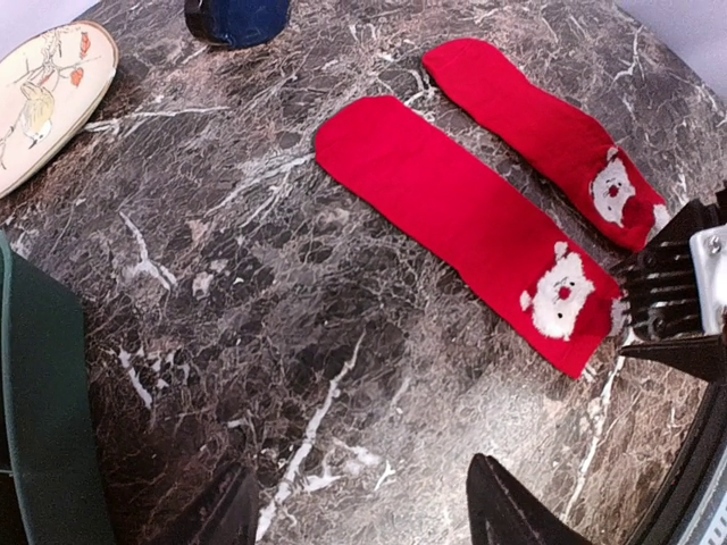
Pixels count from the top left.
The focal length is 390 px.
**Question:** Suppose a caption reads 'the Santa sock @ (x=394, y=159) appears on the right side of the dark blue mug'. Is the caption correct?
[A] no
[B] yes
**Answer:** B

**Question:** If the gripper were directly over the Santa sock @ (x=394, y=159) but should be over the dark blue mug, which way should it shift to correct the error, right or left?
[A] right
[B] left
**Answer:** B

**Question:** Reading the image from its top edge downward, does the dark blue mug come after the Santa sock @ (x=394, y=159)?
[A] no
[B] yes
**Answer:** A

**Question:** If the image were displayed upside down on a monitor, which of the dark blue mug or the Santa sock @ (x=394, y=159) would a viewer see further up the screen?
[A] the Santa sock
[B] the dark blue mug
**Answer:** A

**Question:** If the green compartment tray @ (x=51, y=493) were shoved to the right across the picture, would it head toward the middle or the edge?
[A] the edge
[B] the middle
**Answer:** B

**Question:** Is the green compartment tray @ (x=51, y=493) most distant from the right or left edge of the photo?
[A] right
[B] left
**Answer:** A

